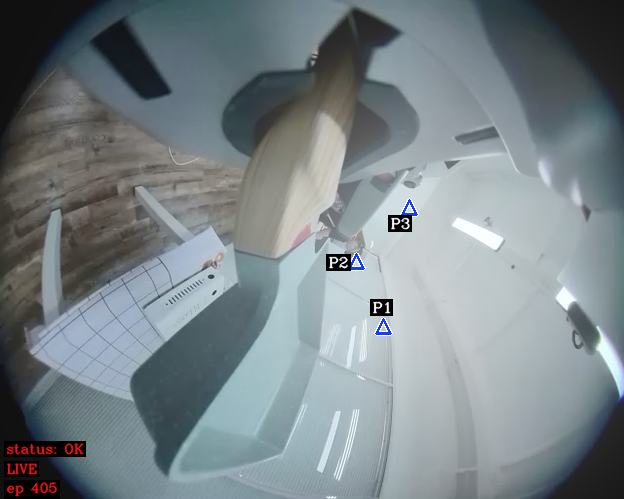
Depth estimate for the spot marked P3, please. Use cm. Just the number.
305
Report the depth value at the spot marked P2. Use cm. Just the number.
288
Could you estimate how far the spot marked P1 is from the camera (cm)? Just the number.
173
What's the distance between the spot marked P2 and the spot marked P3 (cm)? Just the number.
188
